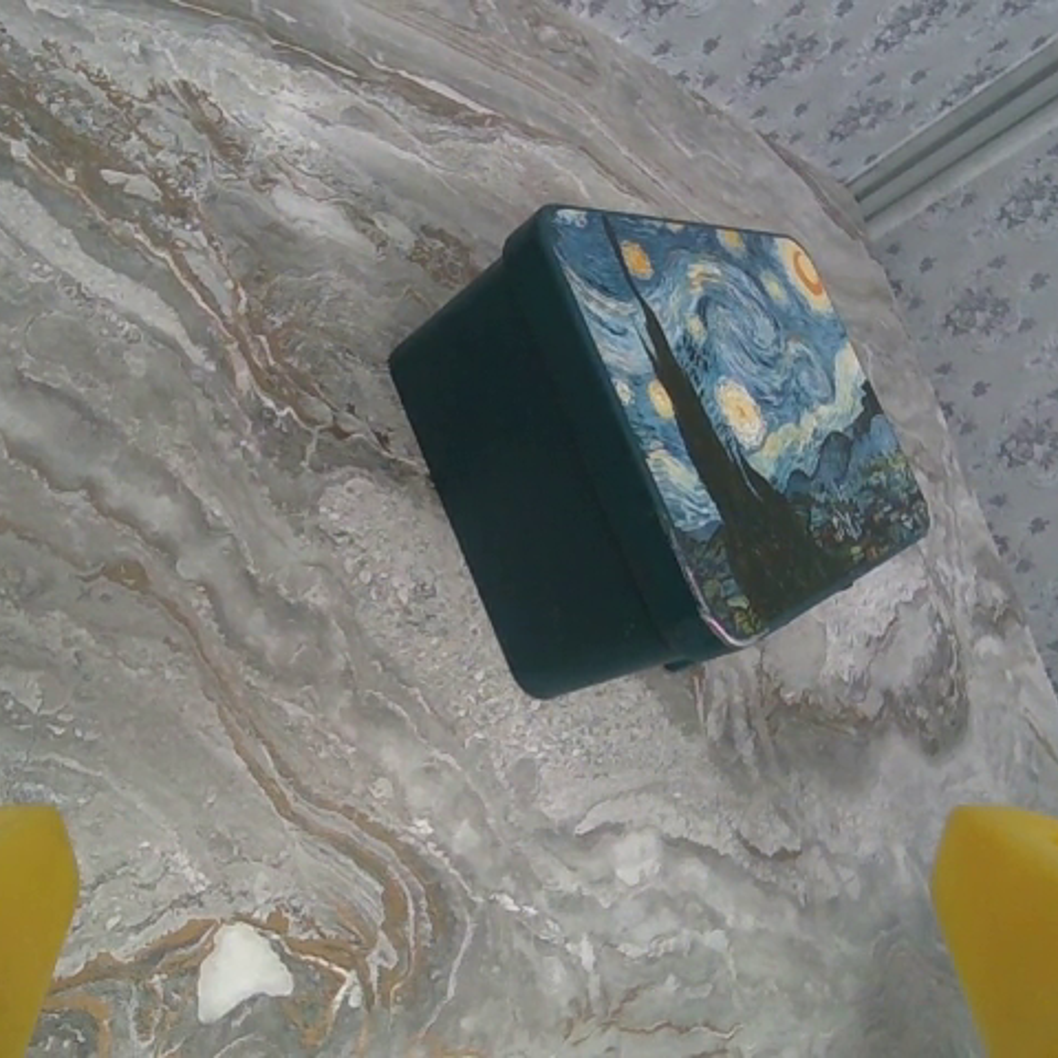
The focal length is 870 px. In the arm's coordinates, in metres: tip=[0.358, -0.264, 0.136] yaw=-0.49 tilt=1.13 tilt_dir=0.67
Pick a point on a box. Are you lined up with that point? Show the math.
Box: at (655, 441)
Spot straight below the gripper: (117, 934)
Error right in the image ≈ 0.085 m
Error up in the image ≈ 0.117 m
Image right, in the arm's axes = (cos(yaw), sin(yaw)) = (cos(-0.49), sin(-0.49)) = (0.882, -0.471)
Image up, in the arm's axes = (-sin(yaw), cos(yaw)) = (0.471, 0.882)
Move = error right * image right + error up * image up = 0.085 * (0.882, -0.471) + 0.117 * (0.471, 0.882) = (0.130, 0.063) m
Target = tip + move = (0.358, -0.264) + (0.130, 0.063) = (0.488, -0.201) m
Distance to move = sqrt(0.130^2 + 0.063^2) = 0.144 m
Lined up (within 0.02 m)? 0.144 >= 0.02, so no
